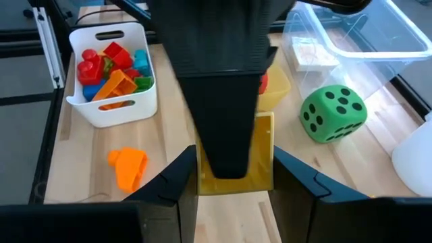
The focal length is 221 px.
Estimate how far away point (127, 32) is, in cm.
46.2
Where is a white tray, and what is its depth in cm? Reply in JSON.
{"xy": [111, 111], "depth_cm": 36.5}
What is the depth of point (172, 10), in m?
0.067
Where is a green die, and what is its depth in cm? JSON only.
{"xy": [332, 115], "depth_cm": 35.4}
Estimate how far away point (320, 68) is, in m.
0.426
